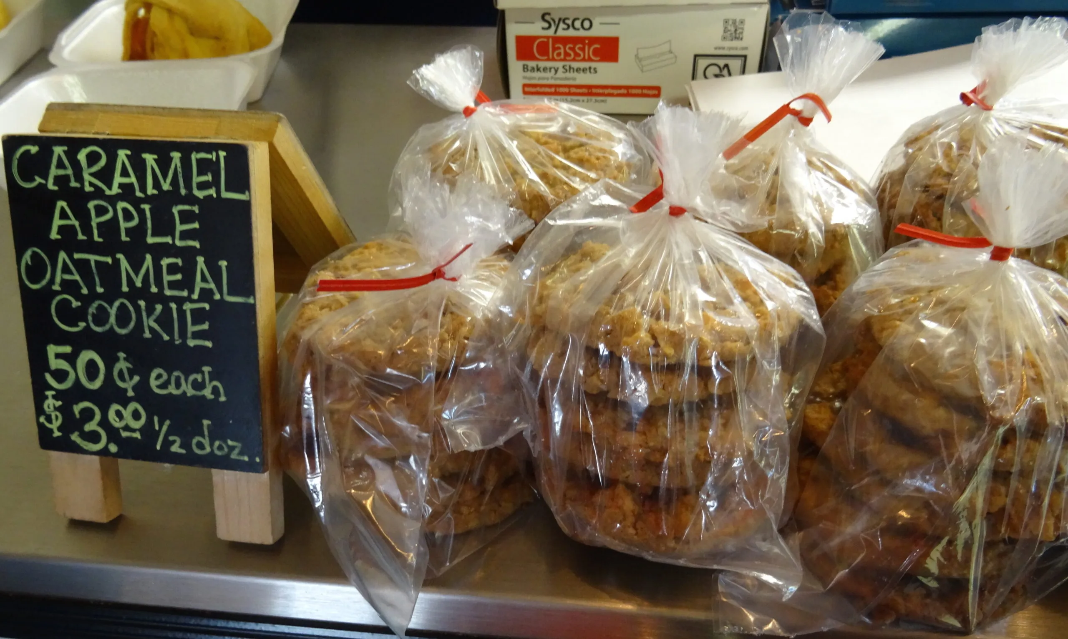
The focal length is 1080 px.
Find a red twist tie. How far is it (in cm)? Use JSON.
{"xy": [389, 283], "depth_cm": 44.3}
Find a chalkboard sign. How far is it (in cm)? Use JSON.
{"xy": [141, 296], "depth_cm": 43.9}
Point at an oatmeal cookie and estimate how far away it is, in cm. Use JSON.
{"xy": [657, 316], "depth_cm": 40.3}
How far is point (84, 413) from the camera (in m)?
0.451
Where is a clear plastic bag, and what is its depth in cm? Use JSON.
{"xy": [666, 363], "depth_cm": 39.4}
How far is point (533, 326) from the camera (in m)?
0.427
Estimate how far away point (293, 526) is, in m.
0.469
